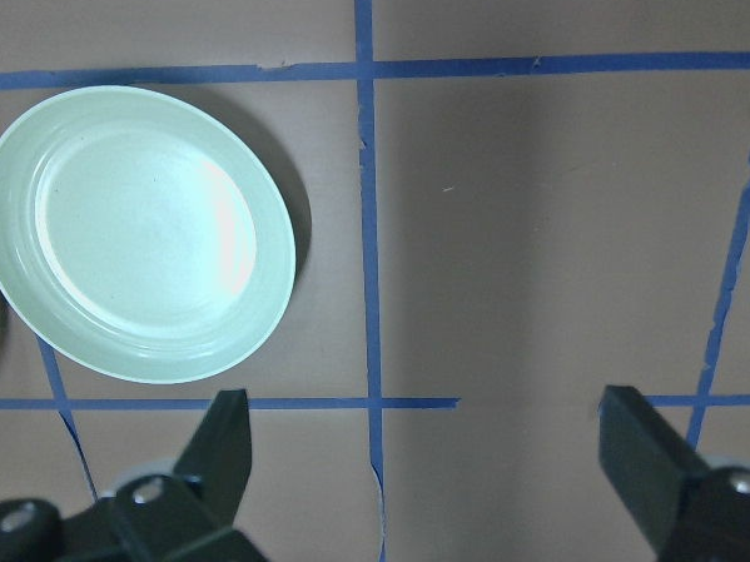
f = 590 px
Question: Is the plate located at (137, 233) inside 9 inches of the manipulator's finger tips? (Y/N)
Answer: N

